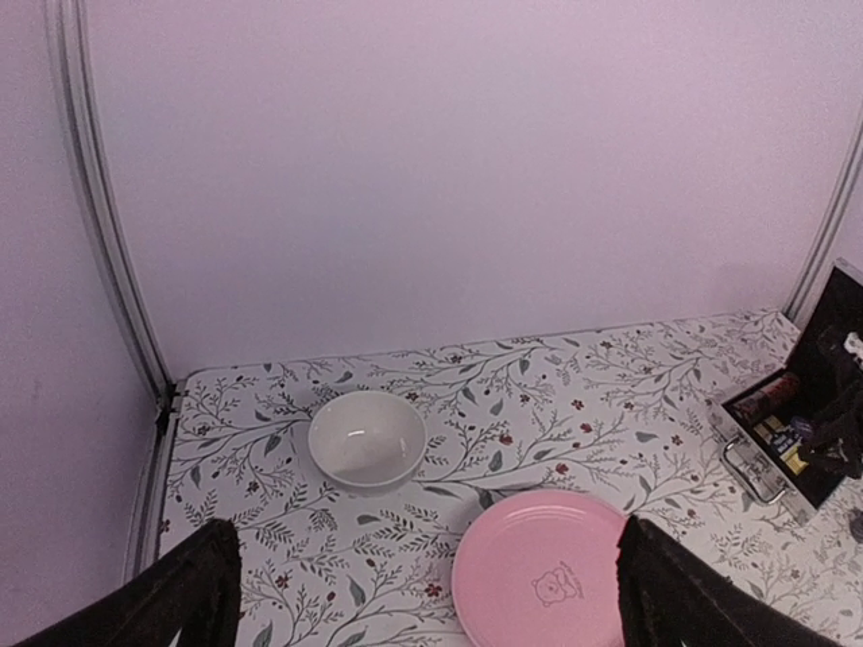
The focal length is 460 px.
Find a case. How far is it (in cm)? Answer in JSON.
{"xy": [750, 454], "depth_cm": 48.1}
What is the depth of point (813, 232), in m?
0.687
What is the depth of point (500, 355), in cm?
63.1
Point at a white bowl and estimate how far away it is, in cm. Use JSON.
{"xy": [367, 434], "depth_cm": 47.3}
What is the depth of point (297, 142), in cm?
43.0
